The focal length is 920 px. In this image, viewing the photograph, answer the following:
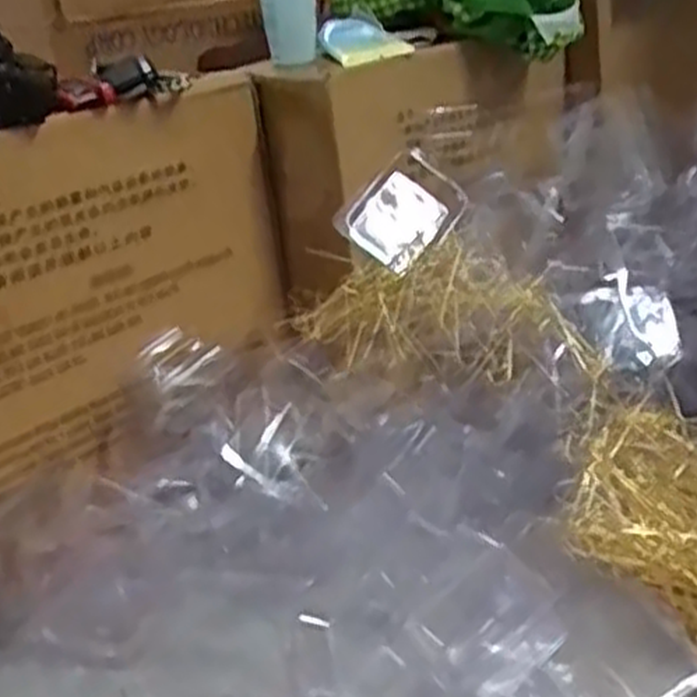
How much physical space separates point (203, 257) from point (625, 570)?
0.36 meters

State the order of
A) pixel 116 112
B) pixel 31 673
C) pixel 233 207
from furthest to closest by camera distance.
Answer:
1. pixel 233 207
2. pixel 116 112
3. pixel 31 673

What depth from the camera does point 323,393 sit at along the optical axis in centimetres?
59.6

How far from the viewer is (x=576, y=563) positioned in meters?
0.47

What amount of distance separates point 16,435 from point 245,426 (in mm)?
149

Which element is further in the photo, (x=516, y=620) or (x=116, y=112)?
(x=116, y=112)

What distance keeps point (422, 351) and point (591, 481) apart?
0.15 meters

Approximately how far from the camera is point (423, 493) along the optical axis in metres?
0.57

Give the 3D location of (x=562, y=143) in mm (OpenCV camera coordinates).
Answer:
(156, -150, 664)

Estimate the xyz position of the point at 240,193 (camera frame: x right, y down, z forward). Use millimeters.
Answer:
(-78, -113, 666)

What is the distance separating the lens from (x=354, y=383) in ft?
1.95

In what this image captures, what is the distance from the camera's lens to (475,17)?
68.5 cm

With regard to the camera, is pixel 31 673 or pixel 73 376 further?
pixel 73 376

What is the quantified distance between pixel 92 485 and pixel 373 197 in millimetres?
267

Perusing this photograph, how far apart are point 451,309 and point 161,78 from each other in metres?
0.24

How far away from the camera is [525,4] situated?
0.67 metres

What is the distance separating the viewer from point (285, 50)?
0.69 m

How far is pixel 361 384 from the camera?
0.59 m

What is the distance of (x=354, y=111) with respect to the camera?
2.096ft

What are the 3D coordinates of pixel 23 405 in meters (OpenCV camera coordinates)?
(-0.210, 0.037, 0.595)

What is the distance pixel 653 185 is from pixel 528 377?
21.0 cm

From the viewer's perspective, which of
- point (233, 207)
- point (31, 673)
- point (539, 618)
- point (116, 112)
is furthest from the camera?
point (233, 207)

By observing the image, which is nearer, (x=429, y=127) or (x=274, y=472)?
(x=274, y=472)
